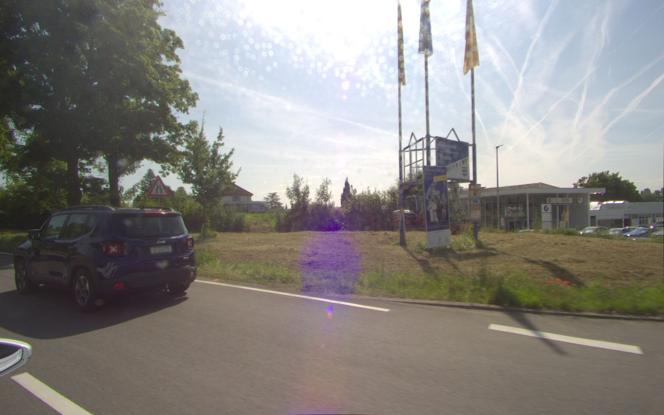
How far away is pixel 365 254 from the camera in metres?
12.2

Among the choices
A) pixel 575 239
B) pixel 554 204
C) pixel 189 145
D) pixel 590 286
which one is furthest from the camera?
pixel 554 204

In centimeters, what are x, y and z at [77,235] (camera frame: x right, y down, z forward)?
(-426, 35, 566)

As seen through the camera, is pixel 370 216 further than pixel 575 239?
Yes

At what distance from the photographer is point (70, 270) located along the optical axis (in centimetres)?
545

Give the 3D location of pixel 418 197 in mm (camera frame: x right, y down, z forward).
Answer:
(5889, -1045, 23304)

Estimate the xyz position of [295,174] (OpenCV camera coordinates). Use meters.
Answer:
(-3.25, -3.34, 29.56)

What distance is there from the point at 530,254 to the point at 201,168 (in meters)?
15.6

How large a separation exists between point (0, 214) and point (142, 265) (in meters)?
44.4

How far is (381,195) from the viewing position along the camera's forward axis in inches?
1113

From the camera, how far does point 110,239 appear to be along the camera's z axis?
16.6 feet

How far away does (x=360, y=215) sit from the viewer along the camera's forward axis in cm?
2896

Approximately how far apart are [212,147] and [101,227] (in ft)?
51.6

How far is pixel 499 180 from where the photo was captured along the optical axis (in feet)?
86.5

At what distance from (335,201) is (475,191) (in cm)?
1623

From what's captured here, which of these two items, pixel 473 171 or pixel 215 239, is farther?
pixel 215 239

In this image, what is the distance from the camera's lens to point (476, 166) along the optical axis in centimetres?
1486

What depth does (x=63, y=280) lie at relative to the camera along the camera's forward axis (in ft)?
18.9

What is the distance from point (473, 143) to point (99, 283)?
14.1 meters

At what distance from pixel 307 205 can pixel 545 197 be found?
47.0m

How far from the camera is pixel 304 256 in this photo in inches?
453

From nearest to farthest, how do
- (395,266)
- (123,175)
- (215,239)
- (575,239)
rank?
(395,266) < (575,239) < (215,239) < (123,175)
